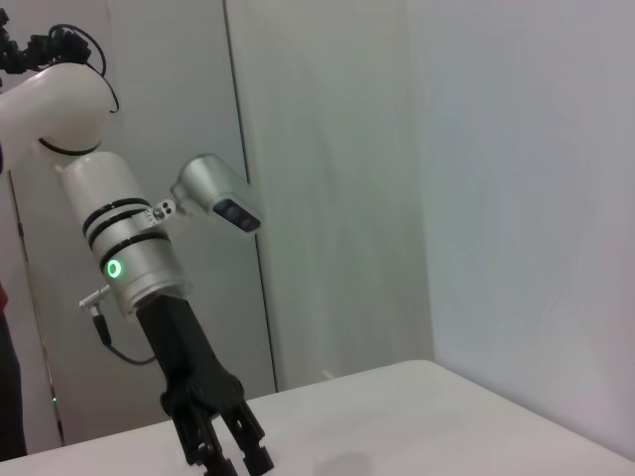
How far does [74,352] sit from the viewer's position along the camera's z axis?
2058 millimetres

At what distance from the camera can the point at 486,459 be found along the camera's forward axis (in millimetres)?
630

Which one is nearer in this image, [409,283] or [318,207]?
[409,283]

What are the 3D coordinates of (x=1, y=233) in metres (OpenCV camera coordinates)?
(-1.034, -0.019, 1.943)

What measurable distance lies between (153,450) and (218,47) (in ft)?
5.327

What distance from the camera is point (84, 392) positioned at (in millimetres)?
2092

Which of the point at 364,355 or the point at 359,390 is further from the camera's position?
the point at 364,355

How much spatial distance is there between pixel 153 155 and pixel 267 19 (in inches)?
24.56

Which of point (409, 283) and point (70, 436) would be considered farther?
point (70, 436)

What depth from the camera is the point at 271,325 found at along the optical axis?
7.291ft

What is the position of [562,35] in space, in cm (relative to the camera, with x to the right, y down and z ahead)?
(23.7, -20.4, 60.6)

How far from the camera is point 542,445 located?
0.648m

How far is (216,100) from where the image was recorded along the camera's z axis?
208.6 cm

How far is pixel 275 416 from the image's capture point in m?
0.781

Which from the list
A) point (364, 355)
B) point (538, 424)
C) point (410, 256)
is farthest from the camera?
point (364, 355)

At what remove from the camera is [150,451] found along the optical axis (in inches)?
28.10

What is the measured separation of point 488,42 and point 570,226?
9.28 inches

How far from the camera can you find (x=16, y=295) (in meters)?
2.004

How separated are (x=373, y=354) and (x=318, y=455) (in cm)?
83.0

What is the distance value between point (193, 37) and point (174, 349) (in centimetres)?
170.1

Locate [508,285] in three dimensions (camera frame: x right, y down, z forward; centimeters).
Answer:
(22.7, 5.6, 74.5)

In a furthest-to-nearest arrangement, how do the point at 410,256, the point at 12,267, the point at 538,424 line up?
the point at 12,267 > the point at 410,256 > the point at 538,424

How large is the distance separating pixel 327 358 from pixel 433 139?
105.4cm
